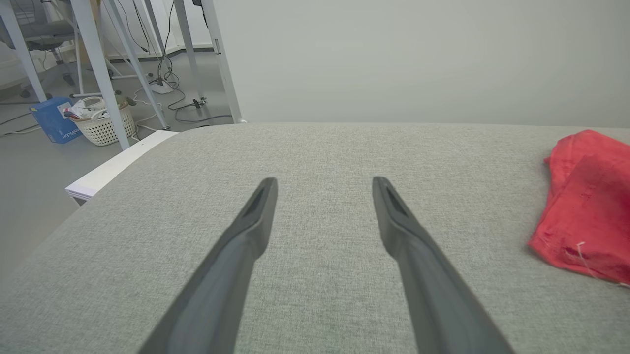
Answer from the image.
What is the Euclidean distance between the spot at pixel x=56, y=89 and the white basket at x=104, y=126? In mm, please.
Around 1417 mm.
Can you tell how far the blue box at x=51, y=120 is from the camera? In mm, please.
Around 1101 mm.
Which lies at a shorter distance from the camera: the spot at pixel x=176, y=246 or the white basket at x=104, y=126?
The spot at pixel x=176, y=246.
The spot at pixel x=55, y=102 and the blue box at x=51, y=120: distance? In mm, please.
Around 94 mm.
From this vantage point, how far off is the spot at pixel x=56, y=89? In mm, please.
Around 1822 mm.
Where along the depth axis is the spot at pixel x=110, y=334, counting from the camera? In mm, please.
Around 159 mm.
